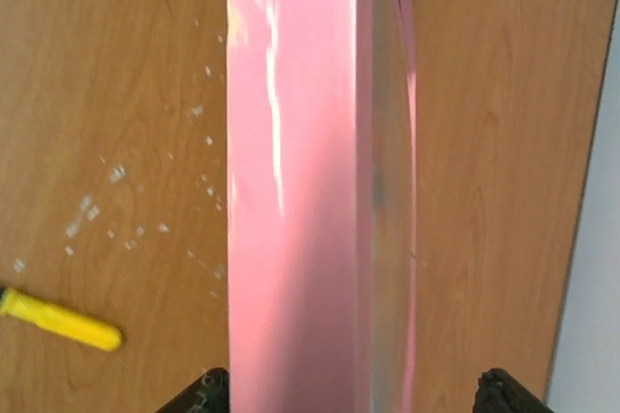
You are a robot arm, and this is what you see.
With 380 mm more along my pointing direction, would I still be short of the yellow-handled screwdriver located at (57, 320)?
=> no
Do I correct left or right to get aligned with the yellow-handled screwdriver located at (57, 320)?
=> left
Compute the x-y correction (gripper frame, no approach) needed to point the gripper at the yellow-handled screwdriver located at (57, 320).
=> left 209 mm / down 142 mm
